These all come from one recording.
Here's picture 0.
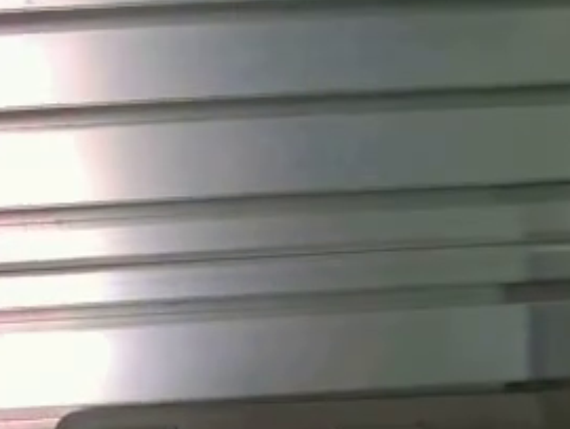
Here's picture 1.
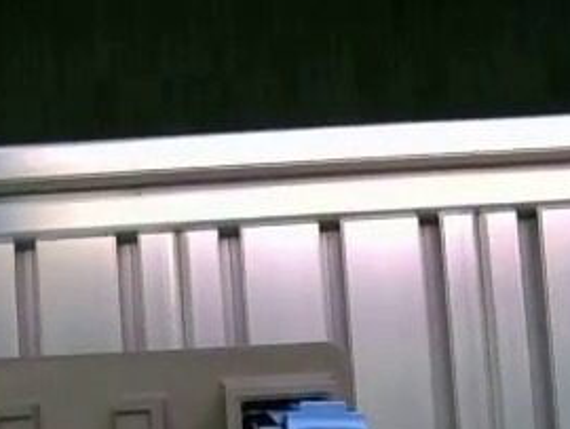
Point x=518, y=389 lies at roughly 325 millimetres from the camera.
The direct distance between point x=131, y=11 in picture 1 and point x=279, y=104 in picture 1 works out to 239 millimetres.
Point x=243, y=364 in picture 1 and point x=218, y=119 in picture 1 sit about 851 millimetres from each other.
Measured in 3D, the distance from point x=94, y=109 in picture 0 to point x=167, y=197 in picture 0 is 47 millimetres.
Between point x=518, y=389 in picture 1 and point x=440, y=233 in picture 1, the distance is 69 millimetres.
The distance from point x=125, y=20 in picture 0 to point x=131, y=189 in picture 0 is 69 millimetres.
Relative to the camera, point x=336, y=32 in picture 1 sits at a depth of 1184 millimetres.
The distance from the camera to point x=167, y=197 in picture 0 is 336 millimetres.
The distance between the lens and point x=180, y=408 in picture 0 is 320 millimetres.
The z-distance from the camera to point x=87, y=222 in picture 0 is 334 millimetres.
